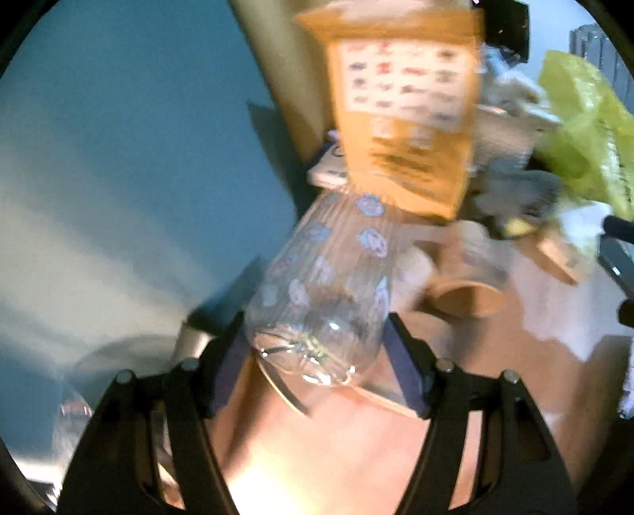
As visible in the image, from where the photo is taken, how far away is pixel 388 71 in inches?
6.36

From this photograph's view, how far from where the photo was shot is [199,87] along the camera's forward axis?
137 mm

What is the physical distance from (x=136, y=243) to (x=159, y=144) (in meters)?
0.07

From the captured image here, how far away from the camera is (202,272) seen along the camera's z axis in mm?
212

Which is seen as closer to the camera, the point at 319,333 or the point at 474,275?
the point at 319,333

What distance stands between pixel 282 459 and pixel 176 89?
339 mm

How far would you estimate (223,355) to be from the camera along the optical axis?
7.9 cm

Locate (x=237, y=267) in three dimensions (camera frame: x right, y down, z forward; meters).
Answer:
(-0.083, 0.011, 0.249)

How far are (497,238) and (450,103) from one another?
0.18 meters

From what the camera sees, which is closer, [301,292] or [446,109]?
[301,292]

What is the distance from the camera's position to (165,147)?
13.7 centimetres

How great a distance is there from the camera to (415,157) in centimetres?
21.6

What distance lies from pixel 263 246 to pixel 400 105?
0.21 m

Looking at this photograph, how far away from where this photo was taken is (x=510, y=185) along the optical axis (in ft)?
0.71

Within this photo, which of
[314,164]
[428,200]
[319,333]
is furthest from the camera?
[314,164]

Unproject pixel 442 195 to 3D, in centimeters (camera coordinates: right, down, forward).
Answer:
(13.7, -6.8, 23.2)

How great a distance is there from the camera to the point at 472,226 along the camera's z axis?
0.710 feet
